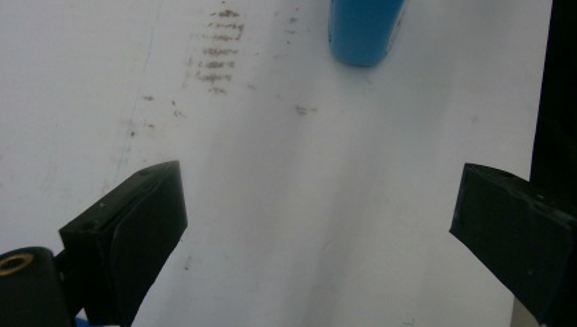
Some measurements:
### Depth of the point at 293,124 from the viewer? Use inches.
That's 8.8 inches.

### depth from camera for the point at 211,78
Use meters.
I'd estimate 0.237 meters.

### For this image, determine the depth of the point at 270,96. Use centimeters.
22.9 centimeters or so.

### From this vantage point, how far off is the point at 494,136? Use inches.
About 8.1 inches.

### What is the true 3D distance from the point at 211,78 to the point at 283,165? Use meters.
The distance is about 0.092 meters.

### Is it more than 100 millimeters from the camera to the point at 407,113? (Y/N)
Y

